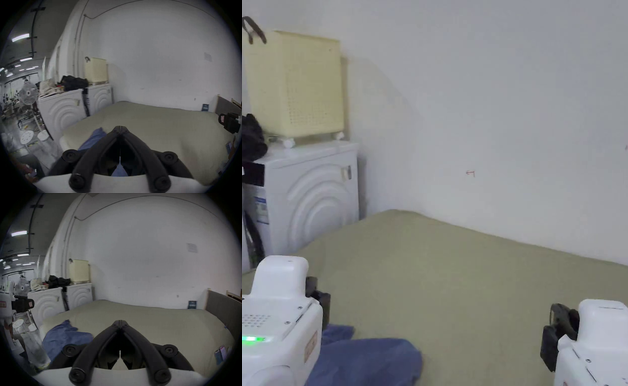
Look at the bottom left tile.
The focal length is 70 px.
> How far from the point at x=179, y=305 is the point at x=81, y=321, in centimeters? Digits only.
135
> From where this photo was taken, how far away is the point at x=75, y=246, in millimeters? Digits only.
1604
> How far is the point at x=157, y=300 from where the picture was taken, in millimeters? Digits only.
1000
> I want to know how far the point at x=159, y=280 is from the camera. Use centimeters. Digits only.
96
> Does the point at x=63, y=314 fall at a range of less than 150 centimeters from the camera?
yep
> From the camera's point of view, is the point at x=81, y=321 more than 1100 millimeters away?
nope
